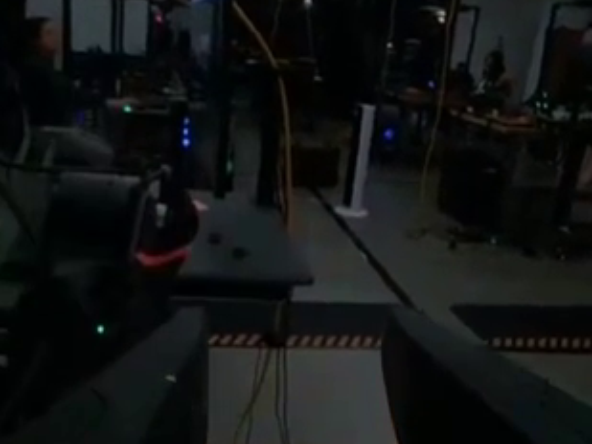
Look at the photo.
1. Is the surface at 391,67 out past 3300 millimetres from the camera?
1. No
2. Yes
2
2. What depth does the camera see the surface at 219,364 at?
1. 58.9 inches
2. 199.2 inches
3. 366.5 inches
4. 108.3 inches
4
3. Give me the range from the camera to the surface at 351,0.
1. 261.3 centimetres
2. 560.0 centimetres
2
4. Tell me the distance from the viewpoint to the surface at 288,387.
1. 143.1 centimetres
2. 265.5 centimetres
2
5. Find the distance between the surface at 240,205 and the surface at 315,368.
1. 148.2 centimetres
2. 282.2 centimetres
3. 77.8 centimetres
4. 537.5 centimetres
1
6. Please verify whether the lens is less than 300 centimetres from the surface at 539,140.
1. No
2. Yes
1
